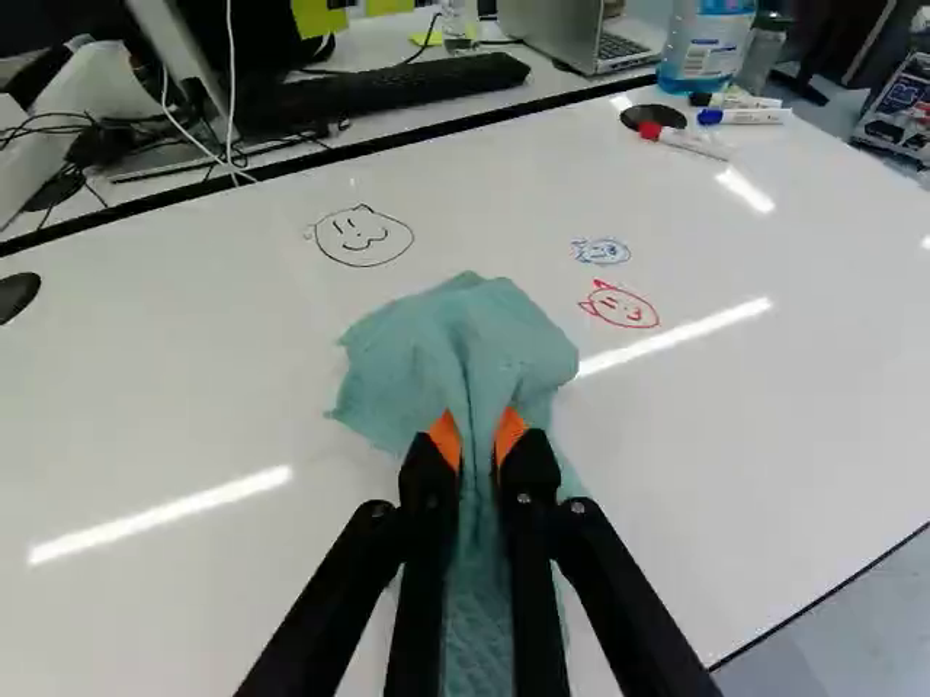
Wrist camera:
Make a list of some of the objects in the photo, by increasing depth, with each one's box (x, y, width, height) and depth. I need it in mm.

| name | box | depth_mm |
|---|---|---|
| red marker | [639, 122, 93, 39] | 423 |
| clear plastic bottle | [734, 12, 59, 84] | 429 |
| blue marker | [698, 107, 95, 19] | 462 |
| clear plastic bottle | [658, 0, 98, 93] | 465 |
| black round disc | [620, 105, 67, 27] | 488 |
| black keyboard | [235, 52, 295, 84] | 489 |
| silver laptop | [498, 0, 166, 76] | 534 |
| black monitor | [174, 0, 146, 78] | 543 |
| black keyboard | [599, 32, 51, 28] | 585 |

